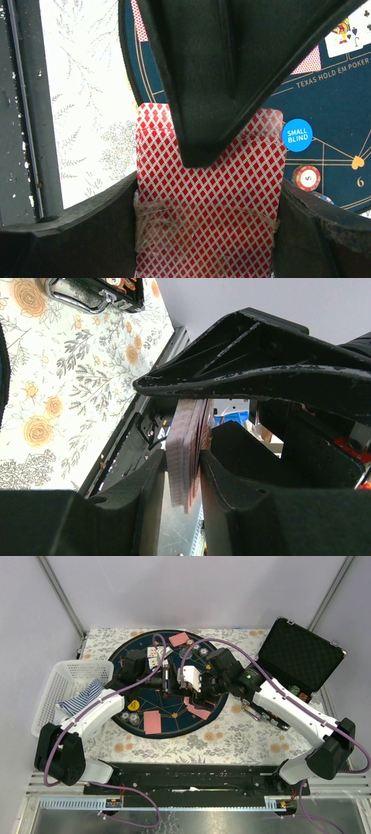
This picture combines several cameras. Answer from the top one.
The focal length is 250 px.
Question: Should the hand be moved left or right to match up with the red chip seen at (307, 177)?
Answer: right

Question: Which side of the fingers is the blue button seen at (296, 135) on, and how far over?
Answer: 140 millimeters to the right

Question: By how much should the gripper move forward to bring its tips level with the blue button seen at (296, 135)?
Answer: about 170 millimeters

